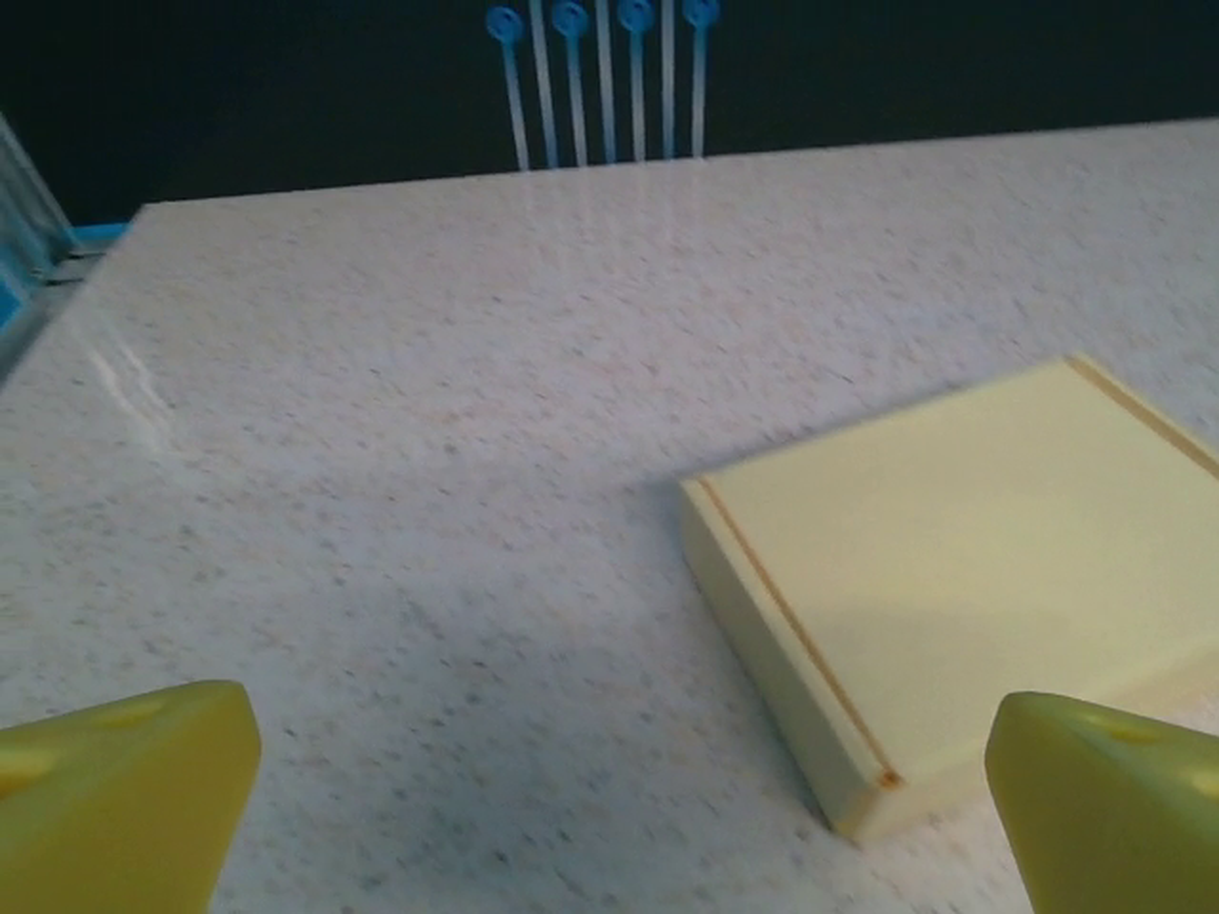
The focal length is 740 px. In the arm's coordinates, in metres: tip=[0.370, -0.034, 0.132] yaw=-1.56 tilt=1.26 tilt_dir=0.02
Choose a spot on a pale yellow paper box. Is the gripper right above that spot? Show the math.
Pale yellow paper box: at (972, 547)
Going straight down, the gripper lands: below the picture
Error right in the picture ≈ 0.094 m
Error up in the picture ≈ 0.087 m
Picture right, in the arm's axes = (cos(yaw), sin(yaw)) = (cos(-1.56), sin(-1.56)) = (0.011, -1.000)
Picture up, in the arm's axes = (-sin(yaw), cos(yaw)) = (1.000, 0.011)
Move = error right × picture right + error up × picture up = 0.094 × (0.011, -1.000) + 0.087 × (1.000, 0.011) = (0.088, -0.093) m
Target = tip + move = (0.370, -0.034) + (0.088, -0.093) = (0.458, -0.127) m
Length of the move = √(0.088² + (-0.093)²) = 0.128 m
Lined up (within 0.02 m)? 0.128 ≥ 0.02, so no
